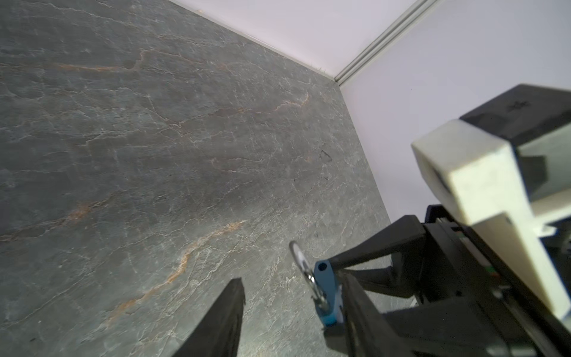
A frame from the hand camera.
(1) What is the distance between the camera and the padlock seen at x=326, y=290 in inches? Digits only.
Solution: 5.2
(2) What is the distance between the camera and the surface at x=148, y=297 in inches? Digits only.
Solution: 8.4
(3) What is the distance between the camera and the surface at x=388, y=73 in inches? Digits only.
Solution: 26.5
(4) What is the distance between the camera and the surface at x=329, y=262 in inches? Digits only.
Solution: 5.9
(5) What is the distance between the camera and the surface at x=59, y=52 in inches? Digits only.
Solution: 9.4
(6) What is the distance between the camera and the surface at x=383, y=199 in inches? Digits only.
Solution: 26.3
(7) The surface at x=86, y=27 nearer to the lens than the surface at x=415, y=222?
Solution: no
